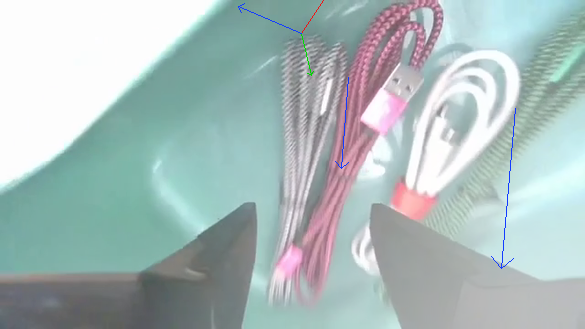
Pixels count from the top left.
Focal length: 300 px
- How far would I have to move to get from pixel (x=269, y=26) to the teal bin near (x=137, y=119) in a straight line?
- approx. 3.5 inches
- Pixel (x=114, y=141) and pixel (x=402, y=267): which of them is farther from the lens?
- pixel (x=114, y=141)
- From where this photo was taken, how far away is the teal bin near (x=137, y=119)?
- approx. 6.5 inches
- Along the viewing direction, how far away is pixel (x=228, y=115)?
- approx. 6.3 inches
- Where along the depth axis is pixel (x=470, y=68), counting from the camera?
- approx. 5.1 inches
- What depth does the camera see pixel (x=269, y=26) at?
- approx. 5.4 inches
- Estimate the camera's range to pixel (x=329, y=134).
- approx. 5.9 inches
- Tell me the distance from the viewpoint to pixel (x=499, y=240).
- approx. 6.4 inches
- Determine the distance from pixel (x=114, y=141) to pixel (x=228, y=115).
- approx. 2.9 inches
